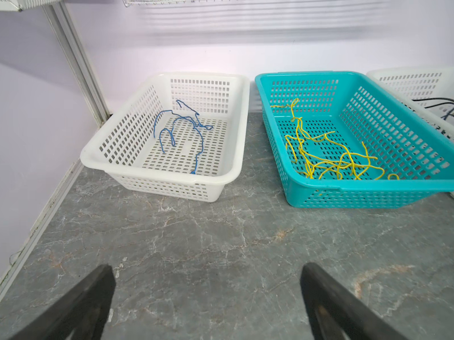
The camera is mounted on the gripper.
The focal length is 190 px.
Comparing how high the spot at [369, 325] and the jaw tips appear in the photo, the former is lower.
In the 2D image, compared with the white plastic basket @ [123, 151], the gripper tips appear lower.
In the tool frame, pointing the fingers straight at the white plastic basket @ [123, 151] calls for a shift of 161 mm left and 63 mm down.
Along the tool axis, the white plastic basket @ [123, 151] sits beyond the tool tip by 309 mm.
